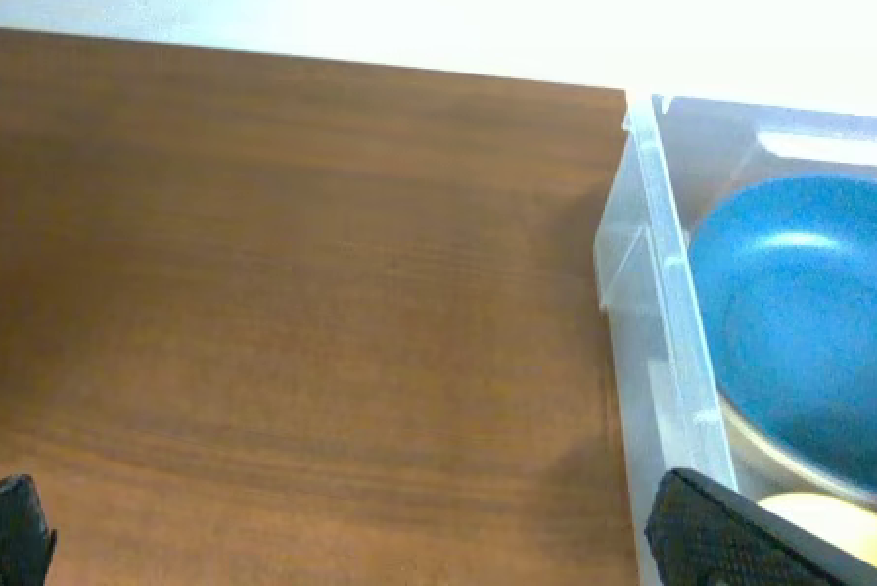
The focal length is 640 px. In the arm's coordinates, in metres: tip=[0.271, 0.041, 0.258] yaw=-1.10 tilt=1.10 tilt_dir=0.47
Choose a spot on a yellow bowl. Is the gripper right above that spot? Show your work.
Yellow bowl: at (838, 522)
Spot straight below the gripper: below the picture
Gap right in the picture ≈ 0.229 m
Gap up in the picture ≈ 0.058 m
Picture right, in the arm's axes = (cos(yaw), sin(yaw)) = (cos(-1.10), sin(-1.10)) = (0.454, -0.891)
Picture up, in the arm's axes = (-sin(yaw), cos(yaw)) = (0.891, 0.454)
Move = gap right × picture right + gap up × picture up = 0.229 × (0.454, -0.891) + 0.058 × (0.891, 0.454) = (0.156, -0.178) m
New position = tip + move = (0.271, 0.041) + (0.156, -0.178) = (0.427, -0.137) m
Distance to move = √(0.156² + (-0.178)²) = 0.237 m
Lined up (within 0.02 m)? 0.237 ≥ 0.02, so no
